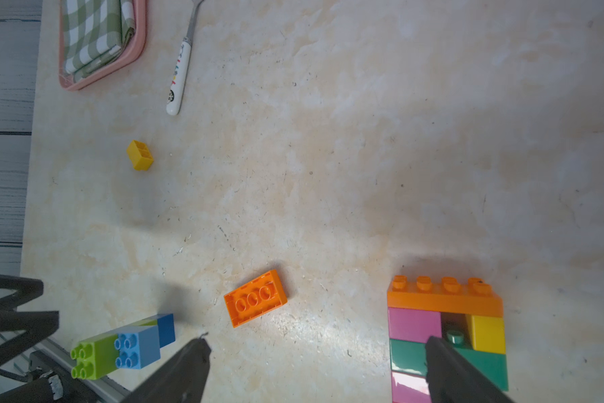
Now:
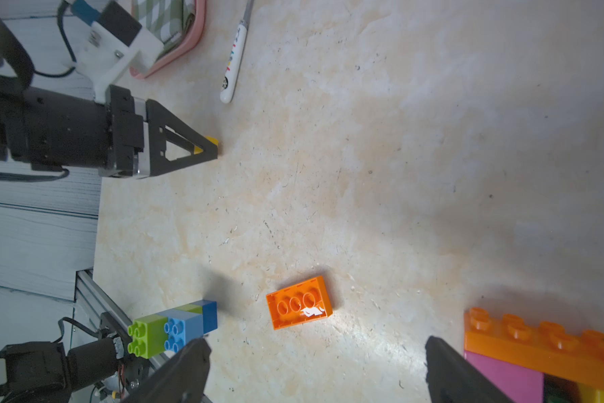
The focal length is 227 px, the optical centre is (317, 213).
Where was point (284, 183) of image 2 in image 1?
[236, 188]
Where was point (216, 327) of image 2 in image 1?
[173, 340]
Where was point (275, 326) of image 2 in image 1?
[235, 324]
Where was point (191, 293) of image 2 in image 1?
[144, 310]
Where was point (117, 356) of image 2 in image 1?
[55, 397]
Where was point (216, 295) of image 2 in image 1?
[172, 307]
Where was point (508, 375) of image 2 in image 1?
[418, 319]
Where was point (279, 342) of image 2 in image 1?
[240, 340]
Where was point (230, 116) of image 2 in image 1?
[178, 128]
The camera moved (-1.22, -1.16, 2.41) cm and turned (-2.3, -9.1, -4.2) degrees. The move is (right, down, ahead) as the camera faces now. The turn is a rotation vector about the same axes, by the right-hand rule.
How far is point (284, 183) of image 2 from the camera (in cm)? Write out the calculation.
Same point in image 1: (236, 188)
Lens distortion: small
With the camera's turn undone = (236, 188) rotated by (2.3, 9.1, 4.2) degrees = (277, 176)
Parallax in x = 277 - 284 = -7 px, too small to triangulate
Depth by eye: about 23.0 cm
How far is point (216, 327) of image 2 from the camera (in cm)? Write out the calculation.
Same point in image 1: (173, 340)
Lens distortion: small, but non-square pixels can throw off triangulation
Depth by eye: about 27.9 cm
